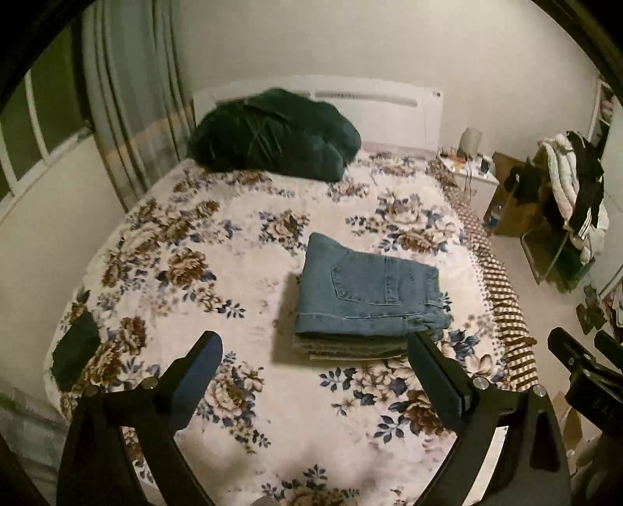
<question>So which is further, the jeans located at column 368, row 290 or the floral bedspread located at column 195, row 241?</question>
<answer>The floral bedspread</answer>
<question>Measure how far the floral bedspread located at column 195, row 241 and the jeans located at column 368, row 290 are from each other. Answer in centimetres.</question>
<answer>64.1cm</answer>
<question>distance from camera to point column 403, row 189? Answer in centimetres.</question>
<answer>103.0cm</answer>
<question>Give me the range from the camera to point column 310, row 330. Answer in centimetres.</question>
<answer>40.0cm</answer>
